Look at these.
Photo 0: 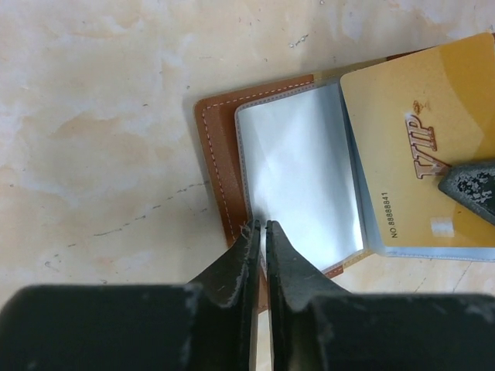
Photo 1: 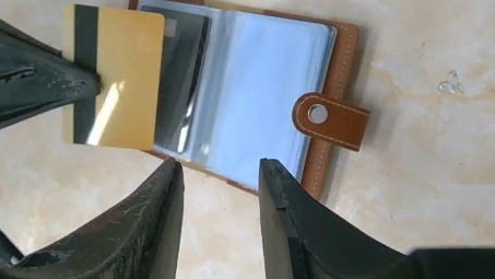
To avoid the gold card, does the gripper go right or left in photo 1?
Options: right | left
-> right
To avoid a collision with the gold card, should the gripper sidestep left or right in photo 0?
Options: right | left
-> left
